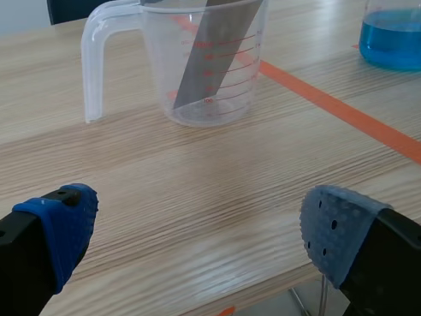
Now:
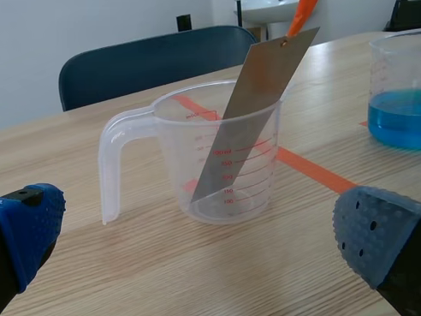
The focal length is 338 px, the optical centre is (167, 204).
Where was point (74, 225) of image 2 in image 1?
[58, 125]
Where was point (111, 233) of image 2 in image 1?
[94, 133]
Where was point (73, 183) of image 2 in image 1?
[60, 89]
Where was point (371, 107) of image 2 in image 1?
[365, 24]
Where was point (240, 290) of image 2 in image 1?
[210, 181]
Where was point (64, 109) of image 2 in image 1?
[52, 22]
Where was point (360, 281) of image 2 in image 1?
[323, 176]
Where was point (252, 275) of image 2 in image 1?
[223, 169]
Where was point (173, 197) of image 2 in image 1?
[157, 104]
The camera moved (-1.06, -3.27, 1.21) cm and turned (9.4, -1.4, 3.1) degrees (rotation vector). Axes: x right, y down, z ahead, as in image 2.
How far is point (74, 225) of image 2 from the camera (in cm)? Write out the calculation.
Match in image 1: (58, 125)
Lens distortion: small
Without the rotation = (58, 125) rotated by (-9.4, 1.4, -3.1) degrees = (67, 188)
Parallax in y = 188 - 225 = -37 px
Pixels from centre = 188 - 204 = -16 px
Depth = (focal length * move down - pixels from centre * move ahead) / parallax = (338 * (-3.27) - (-16) * 1.21) / (-37) = (-1105.26 - (-19.36)) / (-37) = -1085.9 / (-37) = 29.3 cm
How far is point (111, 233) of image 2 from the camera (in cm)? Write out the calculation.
Match in image 1: (94, 133)
Lens distortion: small
Without the rotation = (94, 133) rotated by (-9.4, 1.4, -3.1) degrees = (102, 193)
Parallax in y = 193 - 233 = -40 px
Pixels from centre = 193 - 204 = -11 px
Depth = (focal length * move down - pixels from centre * move ahead) / parallax = (338 * (-3.27) - (-11) * 1.21) / (-40) = (-1105.26 - (-13.31)) / (-40) = -1091.95 / (-40) = 27.3 cm
